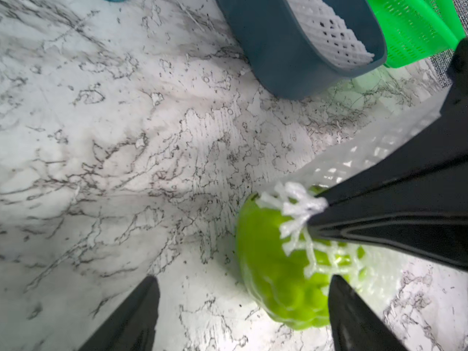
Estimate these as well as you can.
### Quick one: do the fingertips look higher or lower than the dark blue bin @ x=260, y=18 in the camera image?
lower

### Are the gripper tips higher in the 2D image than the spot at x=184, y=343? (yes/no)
yes

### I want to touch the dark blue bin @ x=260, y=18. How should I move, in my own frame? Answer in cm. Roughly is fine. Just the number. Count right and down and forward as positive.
(2, -9, 15)

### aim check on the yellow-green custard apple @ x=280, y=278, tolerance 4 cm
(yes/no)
yes

